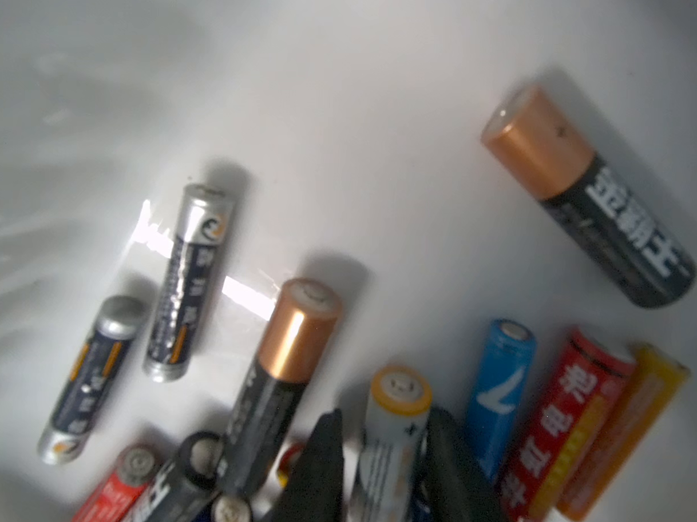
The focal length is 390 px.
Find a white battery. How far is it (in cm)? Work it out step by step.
Pixel: (393, 439)
Endpoints: (361, 449), (418, 458)
Size in the image = √((418 − 361)² + (458 − 449)²) = 58 px
True size ≈ 1.3 cm
Distance = focal length × true size / size in the image = 390 × 1.3 / 58 = 8.7 cm
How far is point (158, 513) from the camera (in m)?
0.095
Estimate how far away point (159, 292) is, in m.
0.093
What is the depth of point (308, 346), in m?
0.082
